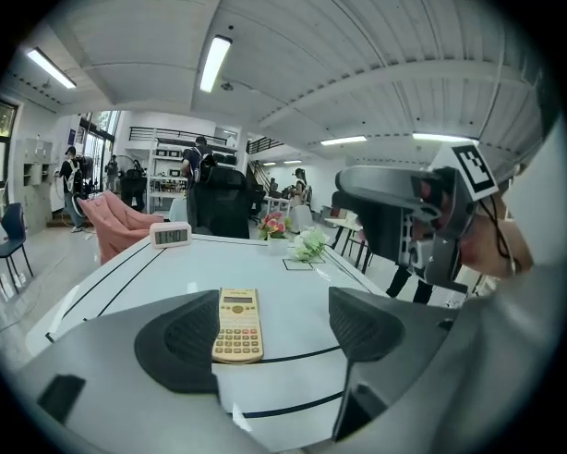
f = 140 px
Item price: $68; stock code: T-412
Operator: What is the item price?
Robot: $68
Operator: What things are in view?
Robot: In view are a calculator, a digital clock, flowers, a white table, chairs, shelves, ceiling lights, several people and the gripper's jaws.
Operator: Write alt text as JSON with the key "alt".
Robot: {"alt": "Fisheye view of a yellow calculator on a white table between two gripper jaws, with people in the room behind"}
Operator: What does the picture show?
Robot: A wide-angle view from a gripper shows a white table with a few small items on it, in a bright room where people stand in the background.
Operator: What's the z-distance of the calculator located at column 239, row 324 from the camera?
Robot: about 19.6 cm
